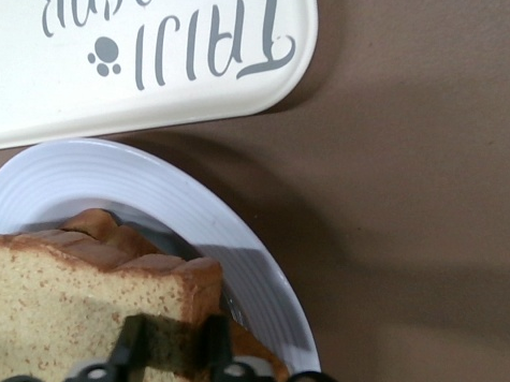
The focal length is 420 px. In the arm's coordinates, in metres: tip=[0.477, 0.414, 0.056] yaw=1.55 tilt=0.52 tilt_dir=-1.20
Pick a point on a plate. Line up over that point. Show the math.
Plate: pixel (55, 179)
Spot straight below the gripper: (176, 337)
Error right in the picture ~ -0.086 m
Error up in the picture ~ 0.046 m
Picture right, in the arm's axes = (cos(yaw), sin(yaw)) = (cos(1.55), sin(1.55)) = (0.021, 1.000)
Picture up, in the arm's axes = (-sin(yaw), cos(yaw)) = (-1.000, 0.021)
Move = error right * picture right + error up * picture up = -0.086 * (0.021, 1.000) + 0.046 * (-1.000, 0.021) = (-0.048, -0.085) m
Goal = tip + move = (0.477, 0.414) + (-0.048, -0.085) = (0.429, 0.329) m
Length of the move = sqrt((-0.048)**2 + (-0.085)**2) = 0.098 m
Lined up before moving (within 0.02 m)? 0.098 >= 0.02, so no
